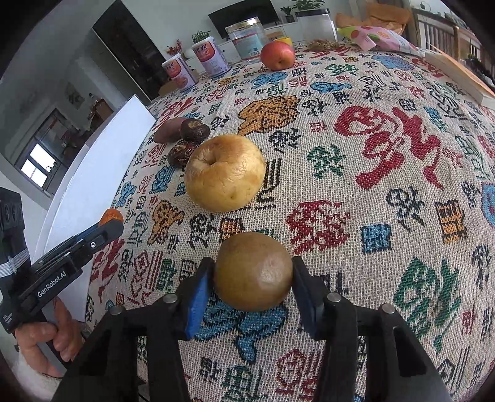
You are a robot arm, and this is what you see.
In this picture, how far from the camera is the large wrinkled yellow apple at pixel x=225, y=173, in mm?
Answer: 129
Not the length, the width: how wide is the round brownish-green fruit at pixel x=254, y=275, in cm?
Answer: 4.5
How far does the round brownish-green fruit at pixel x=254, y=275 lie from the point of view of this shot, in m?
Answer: 0.094
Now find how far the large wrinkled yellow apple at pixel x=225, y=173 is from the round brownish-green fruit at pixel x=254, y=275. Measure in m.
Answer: 0.071
